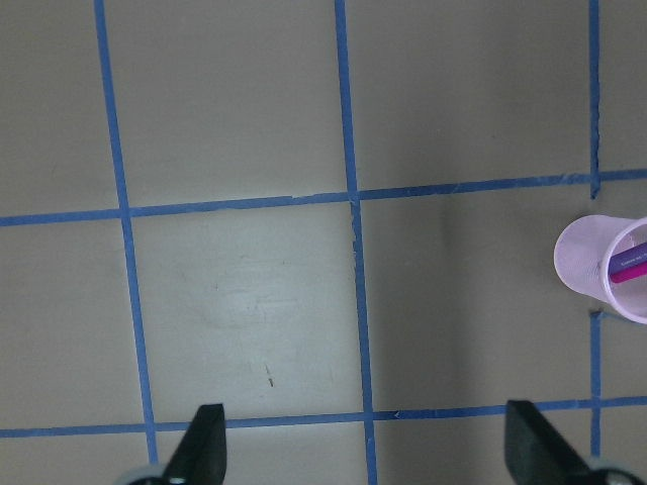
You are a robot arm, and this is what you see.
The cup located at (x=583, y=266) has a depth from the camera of 41.8 cm.
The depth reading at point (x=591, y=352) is 48.9 cm.
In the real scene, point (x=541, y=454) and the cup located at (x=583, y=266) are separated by 34.6 cm, point to point.
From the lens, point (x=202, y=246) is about 49.2 cm away.
